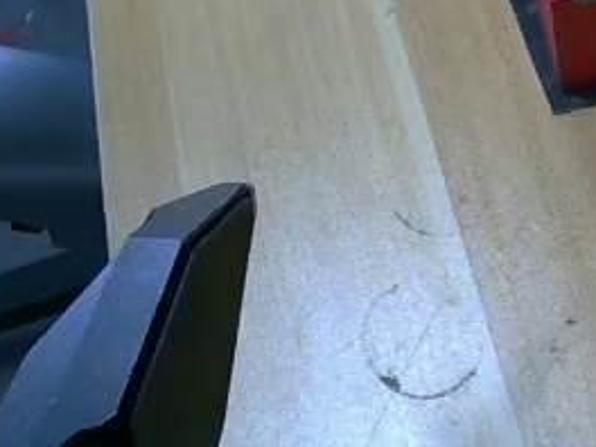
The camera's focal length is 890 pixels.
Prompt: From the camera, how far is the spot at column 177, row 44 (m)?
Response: I'd estimate 0.268 m.

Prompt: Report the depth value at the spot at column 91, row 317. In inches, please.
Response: Approximately 3.7 in.

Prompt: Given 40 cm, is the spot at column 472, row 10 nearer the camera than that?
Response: yes

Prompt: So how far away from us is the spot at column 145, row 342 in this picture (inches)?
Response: The spot at column 145, row 342 sits about 3.5 in away.

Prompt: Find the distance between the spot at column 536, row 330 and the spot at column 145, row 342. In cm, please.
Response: Somewhere around 13.0 cm.

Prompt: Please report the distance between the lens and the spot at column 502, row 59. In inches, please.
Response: Close to 9.1 in.

